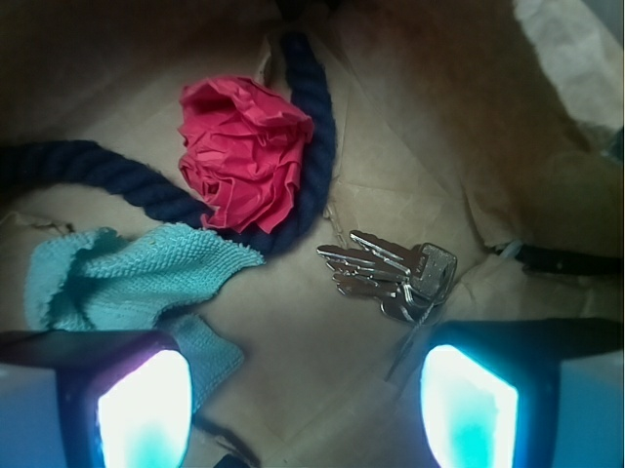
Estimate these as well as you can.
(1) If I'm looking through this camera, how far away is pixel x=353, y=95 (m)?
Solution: 0.156
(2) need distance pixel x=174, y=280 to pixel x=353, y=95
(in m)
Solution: 0.120
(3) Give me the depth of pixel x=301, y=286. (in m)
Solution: 0.146
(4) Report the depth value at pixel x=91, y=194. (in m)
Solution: 0.136
